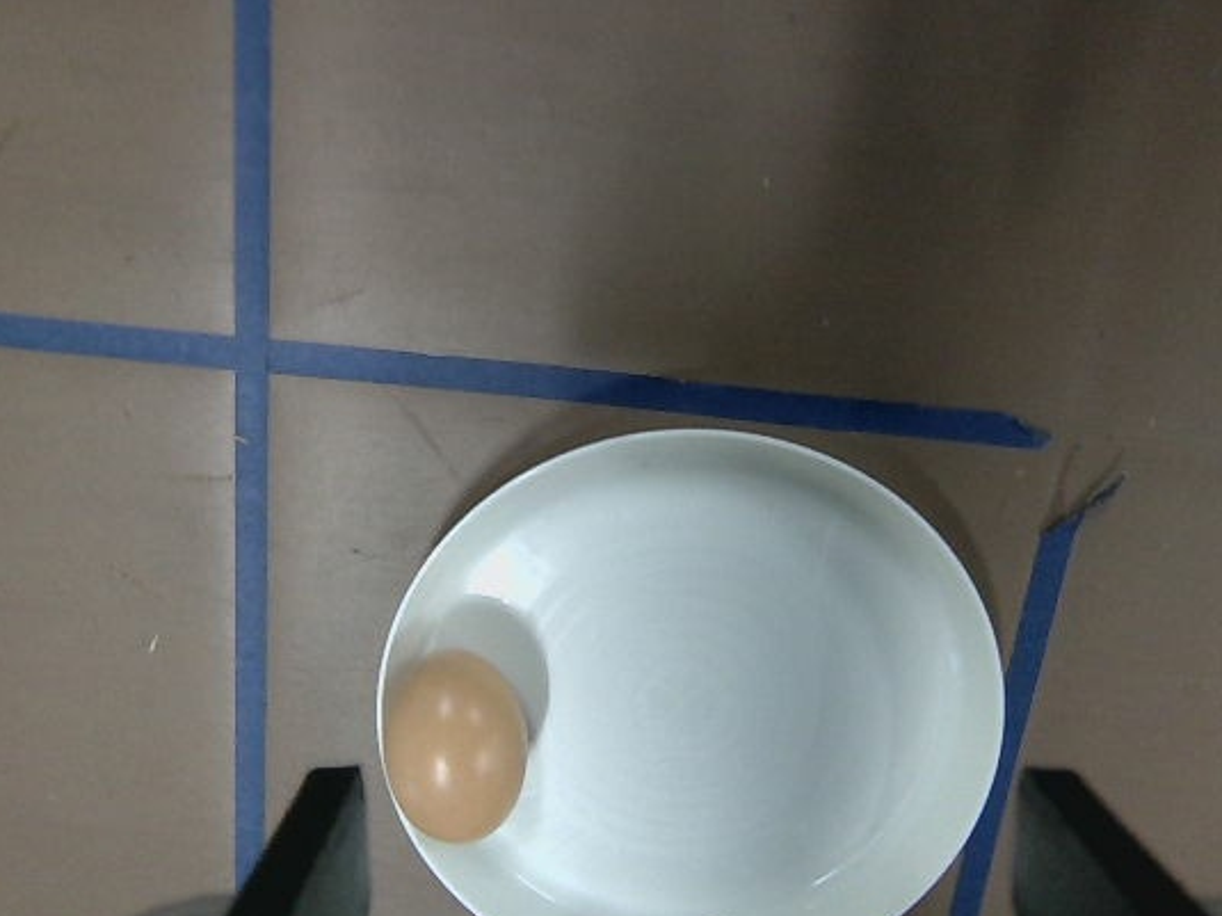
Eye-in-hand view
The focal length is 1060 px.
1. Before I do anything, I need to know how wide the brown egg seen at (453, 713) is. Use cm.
It's about 4.0 centimeters across.
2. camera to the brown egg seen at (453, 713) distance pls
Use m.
The brown egg seen at (453, 713) sits about 0.294 meters away.
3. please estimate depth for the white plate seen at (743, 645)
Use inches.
Looks like 12.5 inches.
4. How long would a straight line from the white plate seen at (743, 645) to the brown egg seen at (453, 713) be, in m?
I'd say 0.088 meters.
